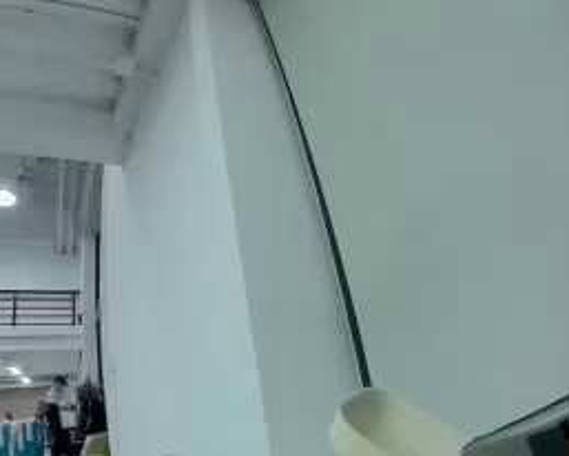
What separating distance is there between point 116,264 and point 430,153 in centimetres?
194.8

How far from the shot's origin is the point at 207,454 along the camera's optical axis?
0.656 m

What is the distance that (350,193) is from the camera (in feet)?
2.435

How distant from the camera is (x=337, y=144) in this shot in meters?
0.800

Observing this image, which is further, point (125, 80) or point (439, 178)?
point (125, 80)

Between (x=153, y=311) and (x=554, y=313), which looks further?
(x=153, y=311)

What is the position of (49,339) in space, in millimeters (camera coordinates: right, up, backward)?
(-4662, -2013, -5449)

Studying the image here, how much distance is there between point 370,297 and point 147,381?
39.73 inches

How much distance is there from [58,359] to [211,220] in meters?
6.999

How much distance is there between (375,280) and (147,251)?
1.004 m

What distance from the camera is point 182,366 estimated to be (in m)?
0.848

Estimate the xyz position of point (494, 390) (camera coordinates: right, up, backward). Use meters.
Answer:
(0.322, -0.226, -0.416)

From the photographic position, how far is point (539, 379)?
0.373 meters

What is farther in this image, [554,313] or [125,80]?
[125,80]

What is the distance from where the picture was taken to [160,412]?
0.999 m

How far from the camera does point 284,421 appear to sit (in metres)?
0.497

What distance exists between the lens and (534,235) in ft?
1.409

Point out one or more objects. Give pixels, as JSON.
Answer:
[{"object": "dish", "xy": [408, 434]}]
